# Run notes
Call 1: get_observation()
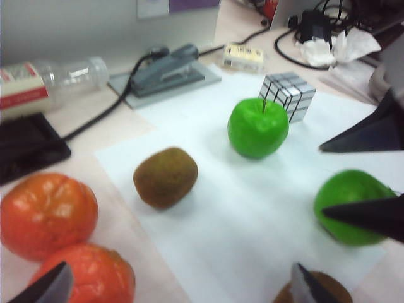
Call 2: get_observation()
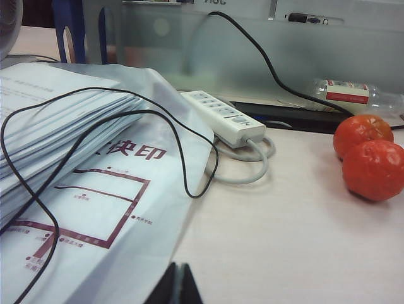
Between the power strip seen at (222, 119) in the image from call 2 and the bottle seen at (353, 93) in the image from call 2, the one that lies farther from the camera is the bottle.
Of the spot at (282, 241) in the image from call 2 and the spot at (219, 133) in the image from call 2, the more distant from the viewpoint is the spot at (219, 133) in the image from call 2.
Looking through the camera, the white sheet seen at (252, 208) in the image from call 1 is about 335 mm away.
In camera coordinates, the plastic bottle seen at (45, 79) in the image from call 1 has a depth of 362 mm.
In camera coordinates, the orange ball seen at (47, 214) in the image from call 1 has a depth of 221 mm.
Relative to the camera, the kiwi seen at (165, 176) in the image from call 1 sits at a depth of 288 mm.
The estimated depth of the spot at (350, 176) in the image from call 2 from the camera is 358 mm.
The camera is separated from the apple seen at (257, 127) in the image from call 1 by 344 mm.
